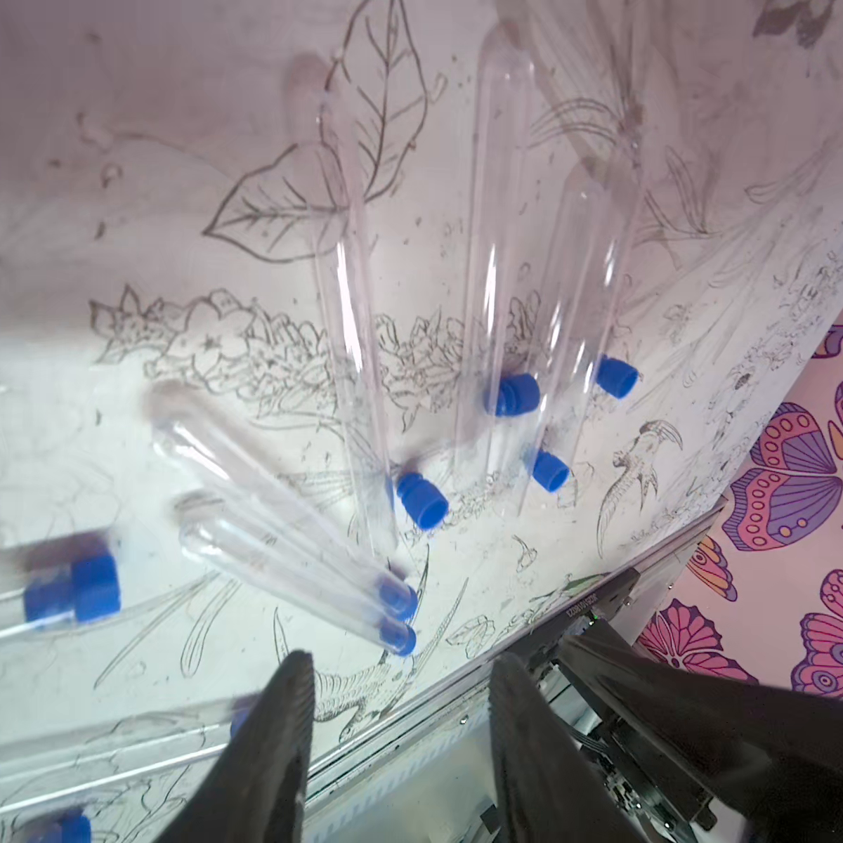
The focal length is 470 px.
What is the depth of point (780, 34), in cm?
19.2
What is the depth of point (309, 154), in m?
0.11
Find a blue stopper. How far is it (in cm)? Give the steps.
Pixel: (421, 499)
Edges: (405, 474), (438, 524)
Size in the image = sqrt((438 - 405)**2 + (524 - 474)**2) = 60 px
Actual size ~ 2.3 cm
Depth = focal length * actual size / size in the image = 470 * 2.3 / 60 = 18.0 cm
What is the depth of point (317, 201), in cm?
12.0
